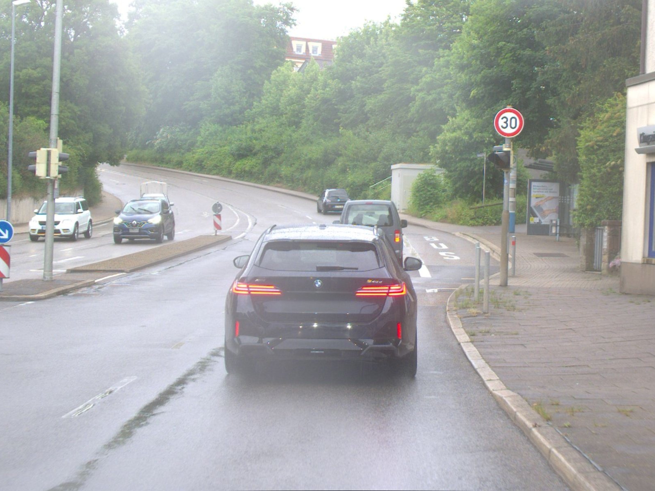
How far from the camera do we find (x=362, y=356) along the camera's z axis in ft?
41.2

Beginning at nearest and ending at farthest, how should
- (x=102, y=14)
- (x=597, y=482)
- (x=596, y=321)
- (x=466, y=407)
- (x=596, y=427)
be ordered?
(x=597, y=482)
(x=596, y=427)
(x=466, y=407)
(x=596, y=321)
(x=102, y=14)

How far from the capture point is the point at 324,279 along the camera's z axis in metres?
12.5

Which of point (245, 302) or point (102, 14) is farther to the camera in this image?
point (102, 14)

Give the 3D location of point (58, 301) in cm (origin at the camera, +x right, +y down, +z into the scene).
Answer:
(-498, 103, 2605)

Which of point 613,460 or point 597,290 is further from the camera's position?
point 597,290

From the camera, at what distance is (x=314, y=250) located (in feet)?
41.2

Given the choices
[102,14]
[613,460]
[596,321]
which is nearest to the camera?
[613,460]

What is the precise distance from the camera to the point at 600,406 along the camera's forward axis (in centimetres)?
1069

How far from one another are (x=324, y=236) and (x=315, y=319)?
2.45 ft

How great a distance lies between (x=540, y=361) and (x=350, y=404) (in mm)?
3058

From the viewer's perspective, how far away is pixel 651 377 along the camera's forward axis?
43.5ft

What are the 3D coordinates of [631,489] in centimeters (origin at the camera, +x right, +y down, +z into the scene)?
(161, 128, 739)

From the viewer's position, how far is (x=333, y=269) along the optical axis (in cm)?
1262

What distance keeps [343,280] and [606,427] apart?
3.53 metres

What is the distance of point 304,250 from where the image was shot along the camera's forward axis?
41.2 feet

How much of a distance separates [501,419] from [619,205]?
2411 centimetres

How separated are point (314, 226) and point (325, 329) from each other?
93 centimetres

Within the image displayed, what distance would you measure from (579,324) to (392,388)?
6696 mm

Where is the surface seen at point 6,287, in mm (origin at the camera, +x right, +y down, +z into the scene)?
(-5847, 767, 25596)

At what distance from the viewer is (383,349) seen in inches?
492

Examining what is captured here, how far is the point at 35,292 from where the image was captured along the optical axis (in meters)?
25.7

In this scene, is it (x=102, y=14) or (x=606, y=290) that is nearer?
(x=606, y=290)
